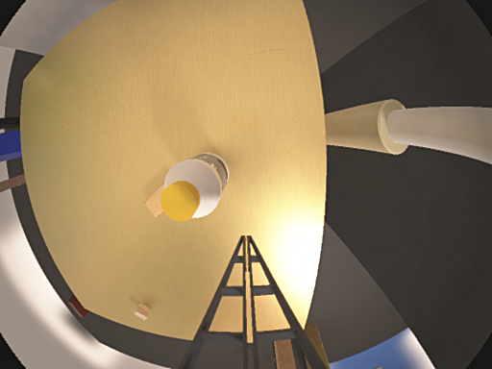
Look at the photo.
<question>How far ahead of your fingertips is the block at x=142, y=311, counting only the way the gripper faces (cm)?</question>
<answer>Estimated 8.7 centimetres.</answer>
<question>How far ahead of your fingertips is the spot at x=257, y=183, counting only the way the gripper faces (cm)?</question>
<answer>Estimated 10.3 centimetres.</answer>
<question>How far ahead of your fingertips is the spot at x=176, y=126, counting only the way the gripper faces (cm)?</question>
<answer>Estimated 10.5 centimetres.</answer>
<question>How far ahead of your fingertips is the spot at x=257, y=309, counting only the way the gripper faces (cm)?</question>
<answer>Estimated 10.5 centimetres.</answer>
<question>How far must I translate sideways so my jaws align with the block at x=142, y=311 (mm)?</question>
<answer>248 millimetres to the left, more or less.</answer>
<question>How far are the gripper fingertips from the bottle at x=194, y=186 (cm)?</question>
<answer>Around 6.1 centimetres, I'd say.</answer>
